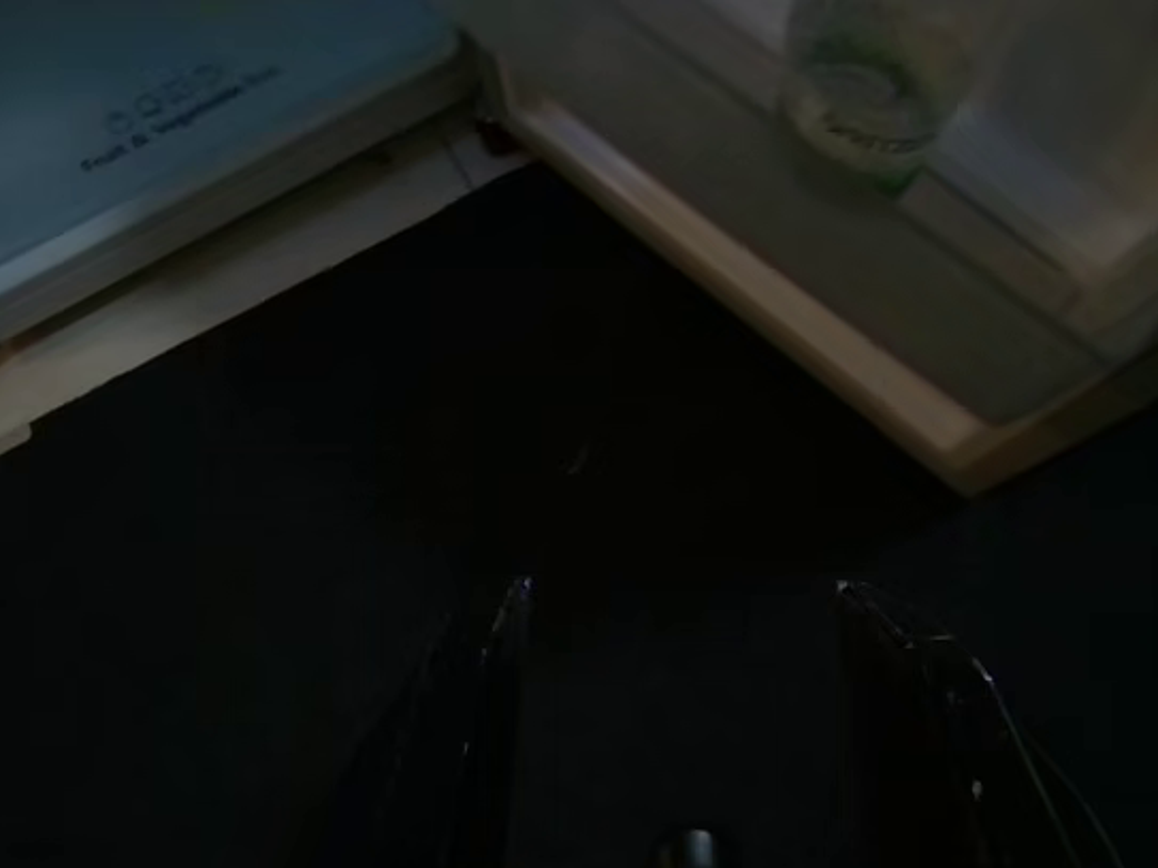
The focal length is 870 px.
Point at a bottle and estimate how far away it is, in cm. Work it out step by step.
Location: (901, 73)
Opposite edges: (783, 97), (962, 97)
Size in the image = 962 - 783 = 179 px
True size: about 5.8 cm
Distance = focal length * true size / size in the image = 870 * 5.8 / 179 = 28.2 cm
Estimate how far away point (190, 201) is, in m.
0.485
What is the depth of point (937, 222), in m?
0.299
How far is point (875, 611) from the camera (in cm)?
9.9
